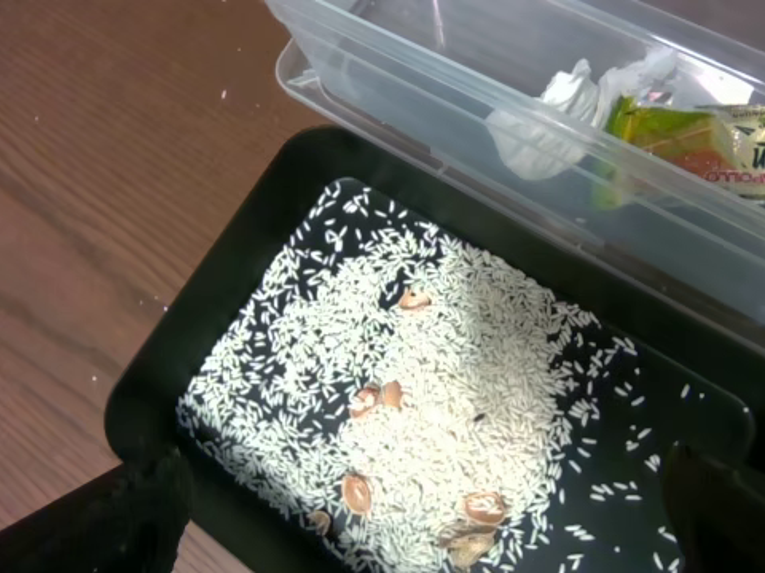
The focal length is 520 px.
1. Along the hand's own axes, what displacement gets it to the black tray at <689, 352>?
123mm to the right, 58mm down and 129mm forward
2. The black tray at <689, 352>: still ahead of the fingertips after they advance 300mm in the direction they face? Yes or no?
no
